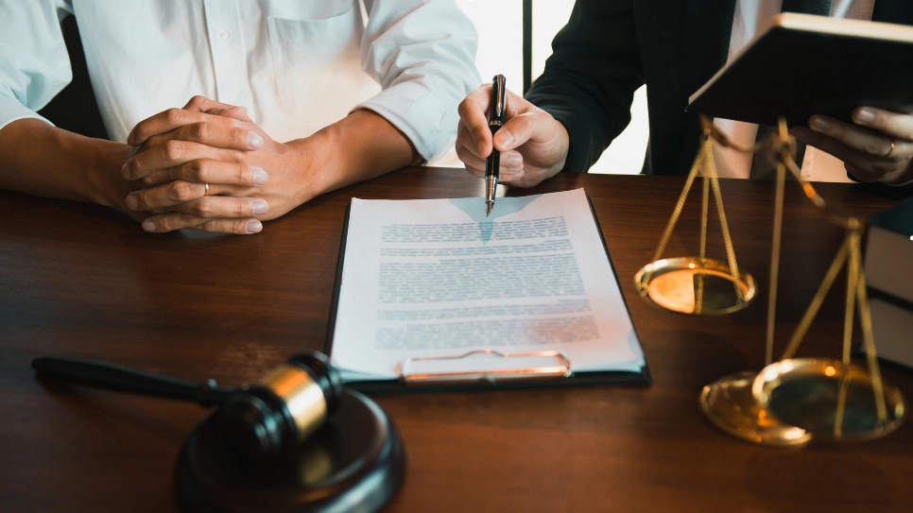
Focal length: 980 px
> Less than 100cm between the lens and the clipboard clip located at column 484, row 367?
yes
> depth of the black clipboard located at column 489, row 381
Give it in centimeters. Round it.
about 68cm
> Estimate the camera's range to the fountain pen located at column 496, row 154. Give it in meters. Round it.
about 0.95m
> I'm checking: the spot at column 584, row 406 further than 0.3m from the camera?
yes
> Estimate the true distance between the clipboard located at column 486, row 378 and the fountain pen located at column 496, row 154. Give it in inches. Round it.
about 13in
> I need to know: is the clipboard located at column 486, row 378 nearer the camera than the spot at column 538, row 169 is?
yes
